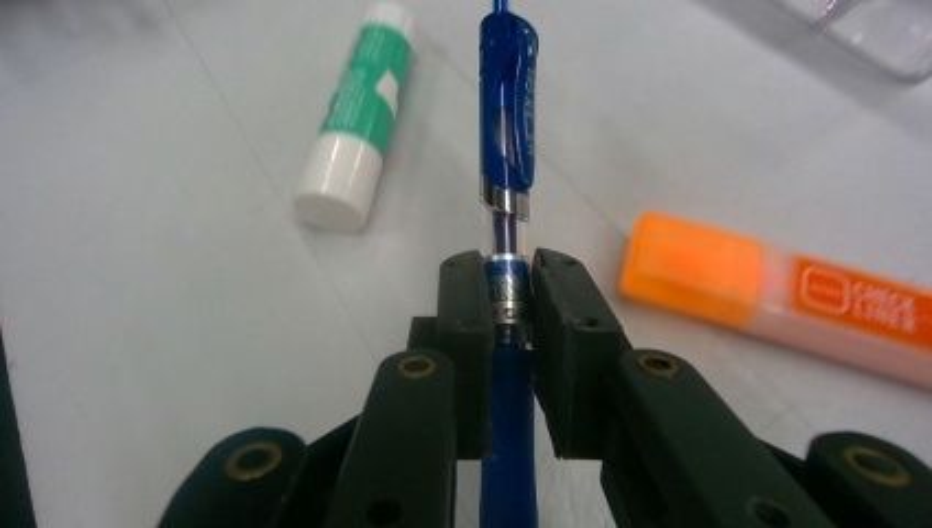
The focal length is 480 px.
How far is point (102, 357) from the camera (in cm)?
16.3
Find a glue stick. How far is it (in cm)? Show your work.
Location: (827, 309)
Opposite edges: (772, 338), (798, 256)
Span in the image = sqrt((798 - 772)^2 + (338 - 256)^2) = 86 px
Physical span: about 2.4 cm
Distance = focal length * physical span / span in the image = 480 * 2.4 / 86 = 13.4 cm
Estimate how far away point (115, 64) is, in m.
0.23
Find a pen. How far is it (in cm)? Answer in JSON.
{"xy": [506, 31], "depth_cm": 9.8}
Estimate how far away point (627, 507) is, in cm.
6.4
